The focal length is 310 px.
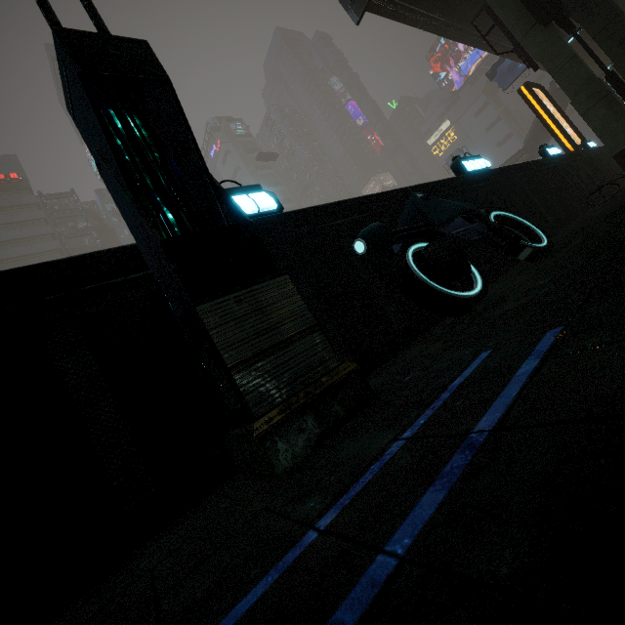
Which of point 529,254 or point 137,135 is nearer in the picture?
point 137,135

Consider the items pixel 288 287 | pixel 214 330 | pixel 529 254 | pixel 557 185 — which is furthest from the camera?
pixel 557 185

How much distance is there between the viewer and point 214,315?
1715 mm

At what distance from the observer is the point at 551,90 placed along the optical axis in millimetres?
35500

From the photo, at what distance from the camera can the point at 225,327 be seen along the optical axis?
171cm

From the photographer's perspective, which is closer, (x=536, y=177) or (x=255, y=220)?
(x=255, y=220)

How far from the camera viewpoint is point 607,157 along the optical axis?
13.2m

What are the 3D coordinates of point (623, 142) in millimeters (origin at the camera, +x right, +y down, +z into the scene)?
(10451, -5726, 10500)

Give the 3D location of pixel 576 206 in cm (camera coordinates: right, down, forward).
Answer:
(700, -281, 828)

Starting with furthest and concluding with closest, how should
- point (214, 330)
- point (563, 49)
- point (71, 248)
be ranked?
point (71, 248) → point (563, 49) → point (214, 330)

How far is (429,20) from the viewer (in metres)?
15.0

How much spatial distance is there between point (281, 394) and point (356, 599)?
3.86ft

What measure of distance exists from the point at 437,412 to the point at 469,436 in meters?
0.29

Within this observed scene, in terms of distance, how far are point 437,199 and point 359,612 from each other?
4072mm

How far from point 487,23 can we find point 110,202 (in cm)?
6425

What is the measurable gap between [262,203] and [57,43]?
1.83 m

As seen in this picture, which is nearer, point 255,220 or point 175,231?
point 175,231

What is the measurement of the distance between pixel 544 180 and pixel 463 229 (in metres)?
6.47

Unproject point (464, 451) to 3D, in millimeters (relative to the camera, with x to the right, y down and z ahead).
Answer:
(396, 363, 814)

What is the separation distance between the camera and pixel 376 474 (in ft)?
3.21

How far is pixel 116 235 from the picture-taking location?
58594 mm

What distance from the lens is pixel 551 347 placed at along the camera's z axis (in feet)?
3.74

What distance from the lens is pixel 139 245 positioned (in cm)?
211
